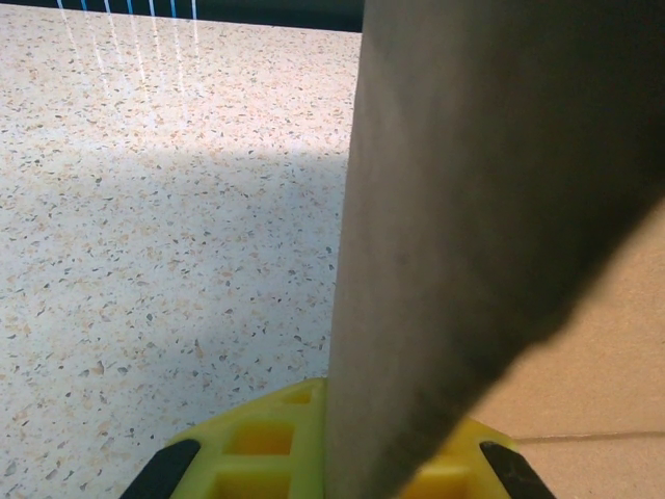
Q1. Estimate how far from the lens the surface at (245, 188) is. Use millimeters.
A1. 248

Q2. When you look at this photo, can you tell me which of the two, the surface at (60, 56) or the surface at (76, 420), is positioned farther away from the camera that took it?
A2. surface at (60, 56)

Q3. i need the depth for the surface at (143, 398)
Use millimeters.
A3. 166

Q4. Could you estimate how far the surface at (149, 287) is from the camera, in millimeters?
A4. 197

Q5. Could you check which is nearer to the camera, the surface at (52, 476) or the surface at (160, 139)?
A5. surface at (52, 476)

Q6. How far does the surface at (149, 287) sit from the surface at (245, 188), in millimeters?
A6. 84

